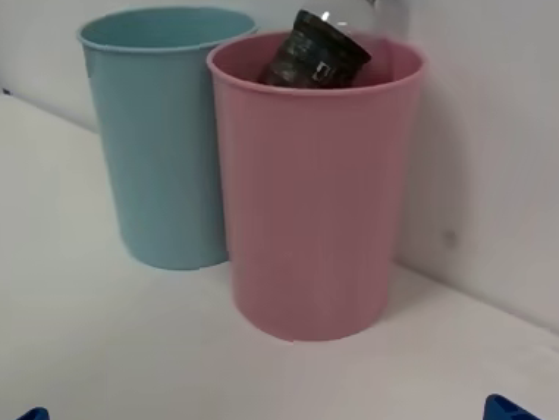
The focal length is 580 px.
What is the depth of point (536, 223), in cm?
48.0
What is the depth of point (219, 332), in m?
0.513
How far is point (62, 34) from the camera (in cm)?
83.9
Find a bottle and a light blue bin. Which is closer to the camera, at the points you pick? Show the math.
Bottle: at (320, 43), depth ≈ 43.7 cm
Light blue bin: at (153, 96), depth ≈ 48.1 cm
Compare the depths: 43.7 < 48.1
Closer to the camera: bottle
